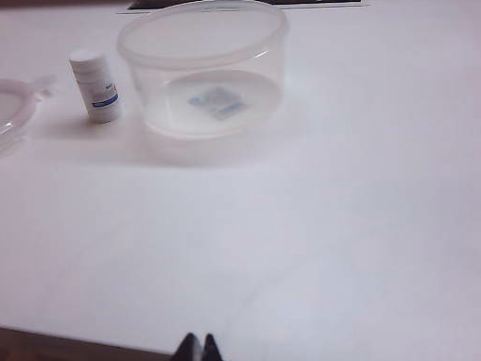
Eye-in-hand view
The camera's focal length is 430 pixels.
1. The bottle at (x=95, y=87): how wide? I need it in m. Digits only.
0.030
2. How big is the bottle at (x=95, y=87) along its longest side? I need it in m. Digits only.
0.068
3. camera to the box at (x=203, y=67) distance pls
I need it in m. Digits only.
0.325
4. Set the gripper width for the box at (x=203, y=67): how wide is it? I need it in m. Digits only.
0.129
